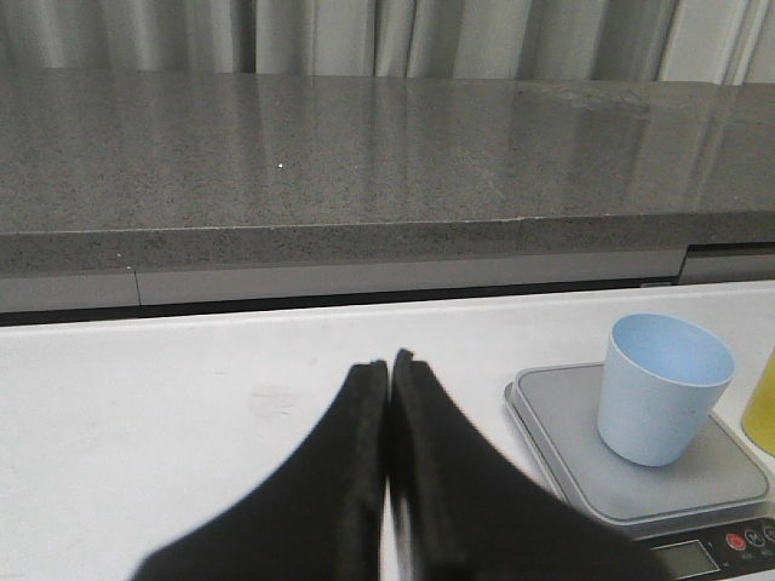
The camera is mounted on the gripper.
Operator: I'm curious how long the cup at <671, 404> is.
Robot: close to 100 mm
Operator: What's the as-the-crow-flies distance from the cup at <671, 404> to the scale at <700, 508>?
Robot: I'd say 76 mm.
